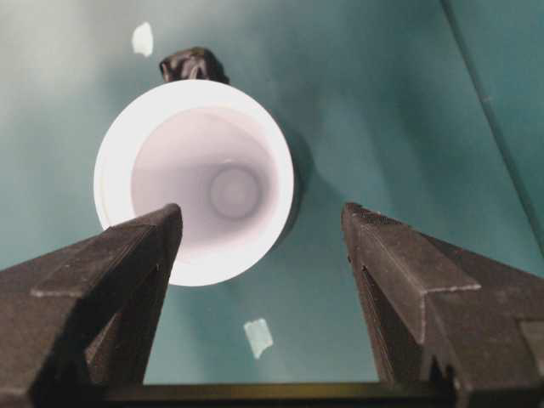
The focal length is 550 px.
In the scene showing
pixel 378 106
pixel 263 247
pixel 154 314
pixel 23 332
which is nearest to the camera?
pixel 23 332

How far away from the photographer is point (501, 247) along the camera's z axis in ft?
0.883

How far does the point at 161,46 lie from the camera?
0.970 feet

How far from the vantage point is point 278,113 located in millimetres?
286

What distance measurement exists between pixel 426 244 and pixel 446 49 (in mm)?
196

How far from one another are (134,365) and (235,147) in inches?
6.17

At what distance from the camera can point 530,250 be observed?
0.878ft

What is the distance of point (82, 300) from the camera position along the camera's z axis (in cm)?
8.4

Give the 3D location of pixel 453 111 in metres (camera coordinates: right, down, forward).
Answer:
(0.092, -0.050, 0.274)

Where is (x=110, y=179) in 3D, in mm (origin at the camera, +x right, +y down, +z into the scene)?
(-63, -13, 220)

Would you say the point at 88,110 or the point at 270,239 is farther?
the point at 88,110

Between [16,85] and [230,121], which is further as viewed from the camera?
[16,85]

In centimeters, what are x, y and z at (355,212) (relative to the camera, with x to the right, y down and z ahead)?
(2.2, 0.0, 14.2)

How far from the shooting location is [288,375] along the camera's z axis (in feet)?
0.926

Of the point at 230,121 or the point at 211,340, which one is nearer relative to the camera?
the point at 230,121

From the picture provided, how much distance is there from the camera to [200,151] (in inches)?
10.28

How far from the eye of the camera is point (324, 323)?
280 millimetres

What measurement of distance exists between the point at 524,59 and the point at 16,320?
265 mm

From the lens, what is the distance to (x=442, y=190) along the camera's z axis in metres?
0.274

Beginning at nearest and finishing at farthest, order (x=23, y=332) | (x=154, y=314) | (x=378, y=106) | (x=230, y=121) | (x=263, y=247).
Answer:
1. (x=23, y=332)
2. (x=154, y=314)
3. (x=263, y=247)
4. (x=230, y=121)
5. (x=378, y=106)

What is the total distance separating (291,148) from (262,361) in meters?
0.111

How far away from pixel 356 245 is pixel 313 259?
146 mm

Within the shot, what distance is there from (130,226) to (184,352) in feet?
0.595
